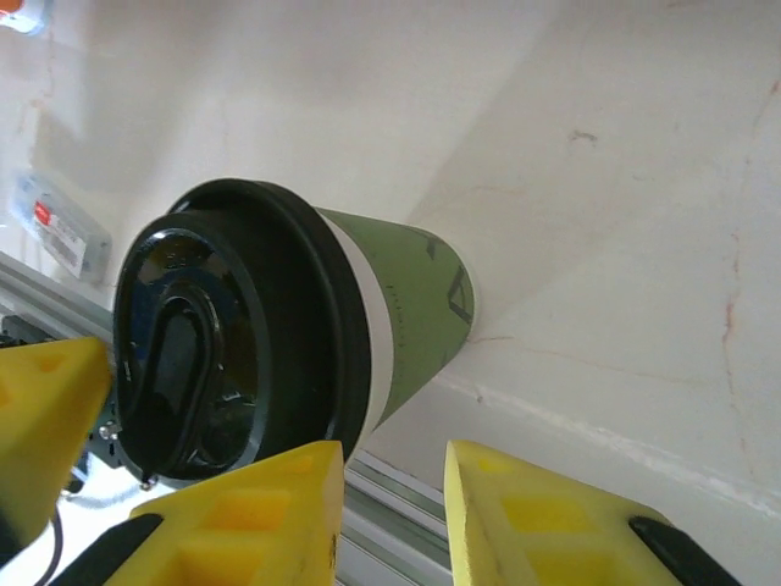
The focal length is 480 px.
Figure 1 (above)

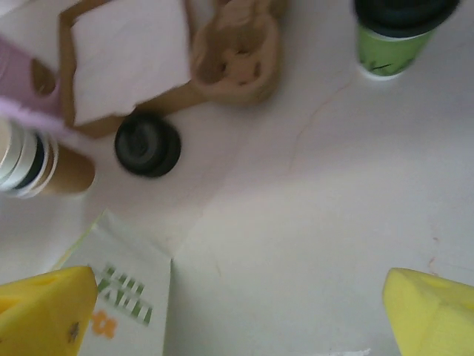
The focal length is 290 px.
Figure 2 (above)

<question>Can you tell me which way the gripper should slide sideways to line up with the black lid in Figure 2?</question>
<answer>right</answer>
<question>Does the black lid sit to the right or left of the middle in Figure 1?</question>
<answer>left</answer>
